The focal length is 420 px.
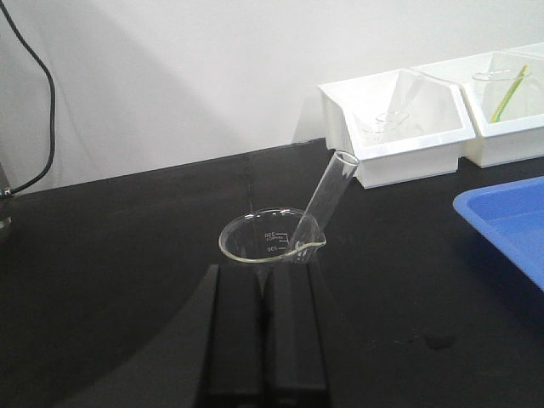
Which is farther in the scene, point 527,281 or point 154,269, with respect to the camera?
point 154,269

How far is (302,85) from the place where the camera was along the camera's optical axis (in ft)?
2.56

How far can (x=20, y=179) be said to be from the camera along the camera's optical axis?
2.681ft

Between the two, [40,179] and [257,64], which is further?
[40,179]

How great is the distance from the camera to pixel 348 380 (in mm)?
72

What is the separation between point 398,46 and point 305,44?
170mm

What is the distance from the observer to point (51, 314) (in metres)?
0.45

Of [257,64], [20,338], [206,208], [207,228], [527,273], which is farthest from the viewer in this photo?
[257,64]

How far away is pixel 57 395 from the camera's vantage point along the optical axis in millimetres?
346

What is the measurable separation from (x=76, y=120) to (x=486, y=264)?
2.310 feet

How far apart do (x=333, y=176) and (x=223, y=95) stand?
536 mm

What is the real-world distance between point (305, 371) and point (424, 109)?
624mm

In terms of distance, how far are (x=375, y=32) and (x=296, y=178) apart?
318mm

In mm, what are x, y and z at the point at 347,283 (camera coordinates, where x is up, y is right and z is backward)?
(-90, 80, -409)

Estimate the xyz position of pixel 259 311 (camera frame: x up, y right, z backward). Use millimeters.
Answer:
(-27, -1, -94)

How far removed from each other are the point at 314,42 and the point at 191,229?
16.36 inches

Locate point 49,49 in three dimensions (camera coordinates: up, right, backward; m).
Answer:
(0.247, -0.373, -0.731)

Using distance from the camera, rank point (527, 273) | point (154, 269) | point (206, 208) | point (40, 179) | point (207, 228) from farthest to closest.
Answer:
point (40, 179) → point (206, 208) → point (207, 228) → point (154, 269) → point (527, 273)

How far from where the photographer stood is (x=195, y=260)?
1.622 feet

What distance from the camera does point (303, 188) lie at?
62.3 centimetres

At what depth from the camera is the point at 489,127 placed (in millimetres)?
537

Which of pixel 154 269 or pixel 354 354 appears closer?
pixel 354 354

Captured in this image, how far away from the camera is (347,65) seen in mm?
772
